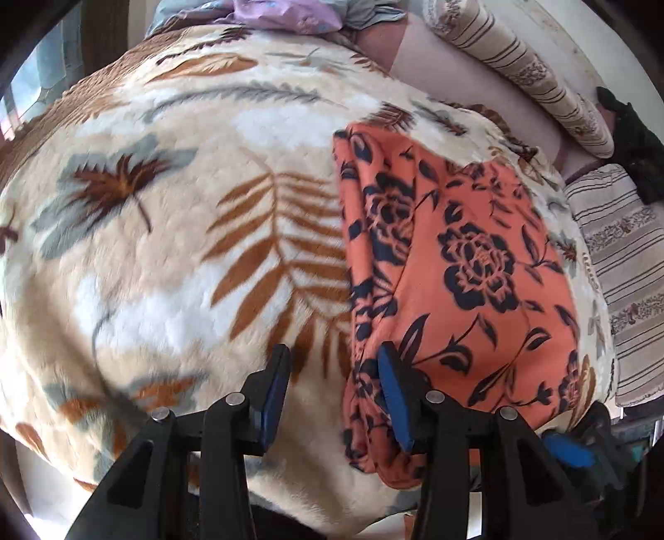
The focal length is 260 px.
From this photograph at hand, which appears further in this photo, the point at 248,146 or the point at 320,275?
the point at 248,146

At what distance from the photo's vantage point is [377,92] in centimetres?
32.7

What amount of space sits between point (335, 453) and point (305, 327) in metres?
0.071

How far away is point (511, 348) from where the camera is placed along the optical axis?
12.9cm

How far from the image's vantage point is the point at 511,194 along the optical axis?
201 millimetres

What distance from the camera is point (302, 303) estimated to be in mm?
137

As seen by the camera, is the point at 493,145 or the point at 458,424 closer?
the point at 458,424

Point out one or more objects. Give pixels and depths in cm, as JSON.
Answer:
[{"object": "leaf-patterned blanket", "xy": [174, 258], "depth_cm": 12.4}, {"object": "small garment", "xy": [477, 266], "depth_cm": 14.6}]

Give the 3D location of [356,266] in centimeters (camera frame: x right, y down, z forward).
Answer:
(1.4, -1.0, 14.5)

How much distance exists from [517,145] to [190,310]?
0.769m

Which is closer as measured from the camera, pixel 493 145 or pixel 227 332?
pixel 227 332

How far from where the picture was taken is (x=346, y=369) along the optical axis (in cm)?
13.4

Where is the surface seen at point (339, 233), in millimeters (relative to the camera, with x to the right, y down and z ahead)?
(6, -35, 170)

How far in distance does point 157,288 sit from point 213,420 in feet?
0.284

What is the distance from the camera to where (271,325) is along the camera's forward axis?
126 mm

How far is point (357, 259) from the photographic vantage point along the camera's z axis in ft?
0.479

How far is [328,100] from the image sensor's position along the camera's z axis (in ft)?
0.862

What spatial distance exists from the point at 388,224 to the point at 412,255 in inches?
0.95
